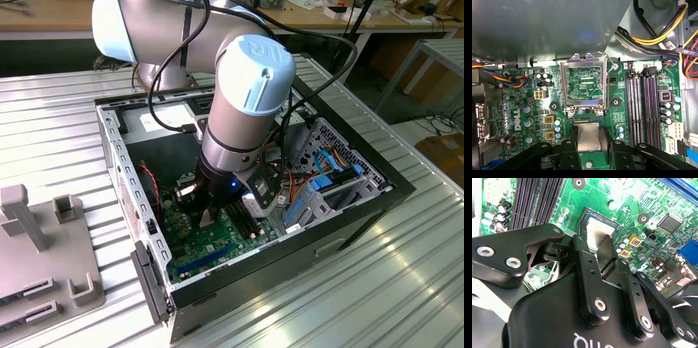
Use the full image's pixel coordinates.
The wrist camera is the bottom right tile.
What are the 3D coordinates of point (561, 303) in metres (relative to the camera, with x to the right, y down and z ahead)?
(-0.011, 0.019, 0.066)

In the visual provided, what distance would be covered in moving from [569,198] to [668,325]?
133 millimetres

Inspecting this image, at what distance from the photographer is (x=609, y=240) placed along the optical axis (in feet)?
0.49

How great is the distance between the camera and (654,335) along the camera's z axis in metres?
0.08

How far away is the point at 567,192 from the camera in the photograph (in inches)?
5.24

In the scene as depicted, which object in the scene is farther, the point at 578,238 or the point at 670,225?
the point at 670,225

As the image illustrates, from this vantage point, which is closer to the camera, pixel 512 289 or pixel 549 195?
pixel 512 289

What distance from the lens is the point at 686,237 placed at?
161 millimetres

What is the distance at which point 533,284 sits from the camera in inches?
8.21

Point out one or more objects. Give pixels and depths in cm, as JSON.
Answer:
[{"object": "cpu", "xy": [596, 230], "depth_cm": 15.1}]

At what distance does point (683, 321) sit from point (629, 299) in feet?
0.16

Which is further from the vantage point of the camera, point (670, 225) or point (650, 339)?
point (670, 225)

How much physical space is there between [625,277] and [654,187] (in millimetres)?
92

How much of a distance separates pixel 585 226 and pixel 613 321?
0.322ft

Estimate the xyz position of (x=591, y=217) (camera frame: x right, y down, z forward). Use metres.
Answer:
(0.007, -0.046, 0.143)

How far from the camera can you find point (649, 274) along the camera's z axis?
202 mm

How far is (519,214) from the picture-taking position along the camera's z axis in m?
0.14

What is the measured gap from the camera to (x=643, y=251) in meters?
0.18
